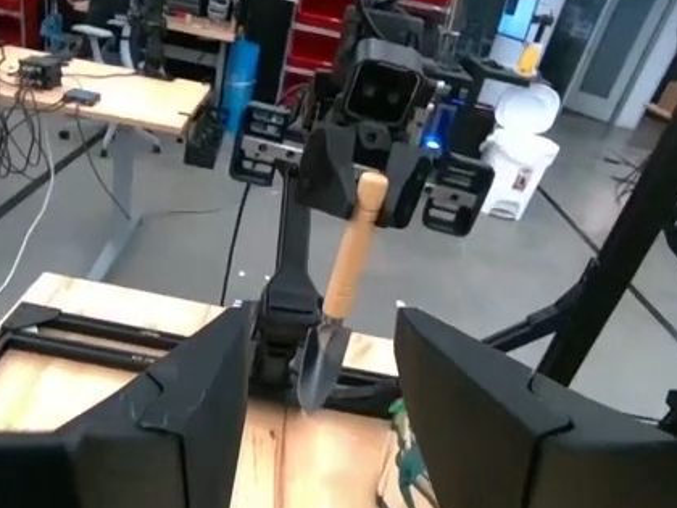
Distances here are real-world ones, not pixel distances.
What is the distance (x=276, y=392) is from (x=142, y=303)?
272 millimetres

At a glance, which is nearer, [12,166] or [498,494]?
[498,494]

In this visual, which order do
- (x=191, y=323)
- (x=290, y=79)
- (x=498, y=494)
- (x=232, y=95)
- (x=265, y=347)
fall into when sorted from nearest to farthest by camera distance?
(x=498, y=494), (x=265, y=347), (x=191, y=323), (x=232, y=95), (x=290, y=79)

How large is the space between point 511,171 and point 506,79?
0.63 meters

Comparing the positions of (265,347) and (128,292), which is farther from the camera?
(128,292)

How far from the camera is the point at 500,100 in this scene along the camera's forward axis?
379.7cm

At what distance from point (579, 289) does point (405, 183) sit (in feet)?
1.35

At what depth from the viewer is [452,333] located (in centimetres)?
9.2

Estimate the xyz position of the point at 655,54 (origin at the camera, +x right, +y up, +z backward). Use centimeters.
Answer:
(315.5, 201.2, -555.9)

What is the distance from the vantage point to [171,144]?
3.65 m

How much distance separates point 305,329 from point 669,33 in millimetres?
6270

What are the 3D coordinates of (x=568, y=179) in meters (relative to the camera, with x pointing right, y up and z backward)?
(2.078, 0.681, -5.012)

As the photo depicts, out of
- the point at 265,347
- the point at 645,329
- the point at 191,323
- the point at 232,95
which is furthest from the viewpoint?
the point at 232,95

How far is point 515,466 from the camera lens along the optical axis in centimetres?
6.6

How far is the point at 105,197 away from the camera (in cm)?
278.7

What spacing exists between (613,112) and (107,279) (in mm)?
5594

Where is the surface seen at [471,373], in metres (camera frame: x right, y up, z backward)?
(0.019, -0.017, -0.077)

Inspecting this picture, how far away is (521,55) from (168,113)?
2.77 meters

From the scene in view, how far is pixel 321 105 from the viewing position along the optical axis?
45.5cm

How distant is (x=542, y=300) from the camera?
9.964ft

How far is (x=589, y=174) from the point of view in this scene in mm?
5272

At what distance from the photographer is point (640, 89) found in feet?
18.74

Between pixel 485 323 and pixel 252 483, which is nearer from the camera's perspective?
pixel 252 483
